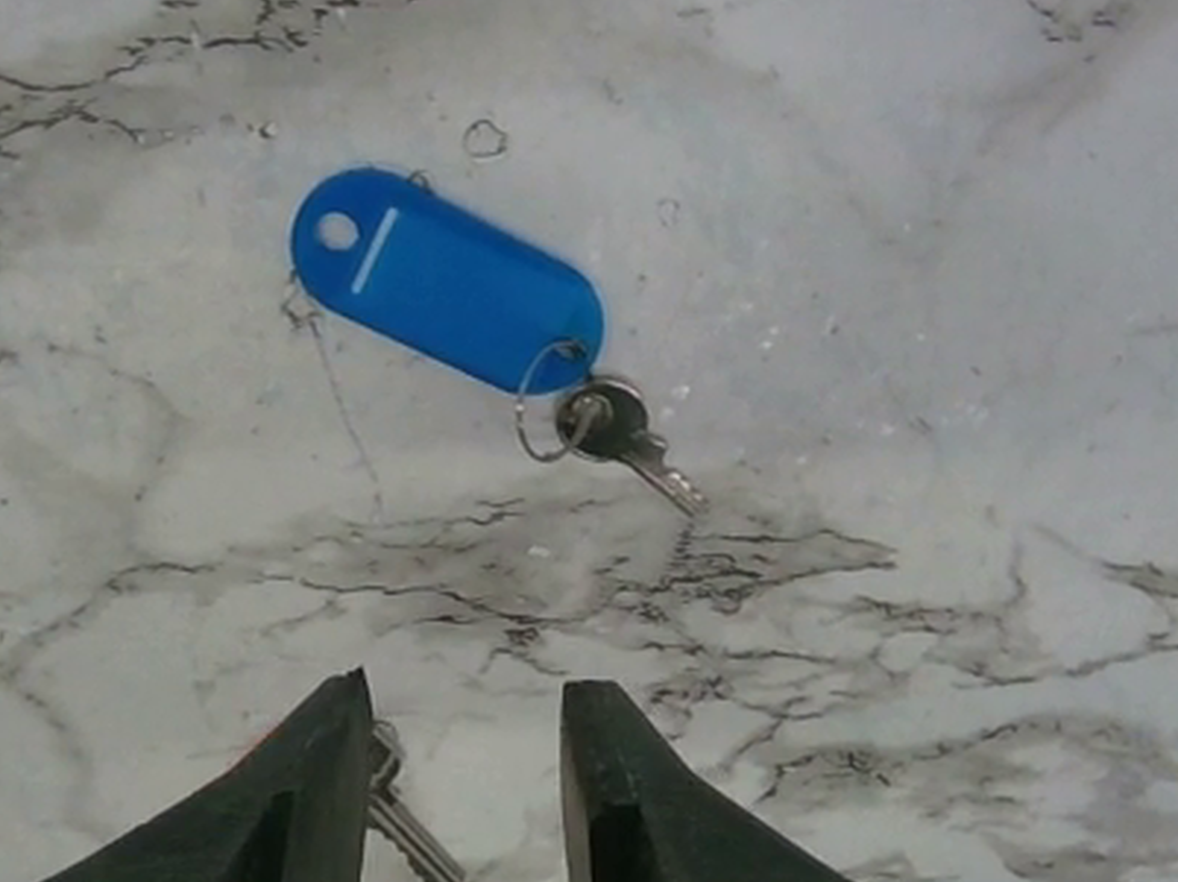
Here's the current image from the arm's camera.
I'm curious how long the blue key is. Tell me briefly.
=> I'd guess 2 in.
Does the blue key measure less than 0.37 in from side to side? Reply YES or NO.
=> NO
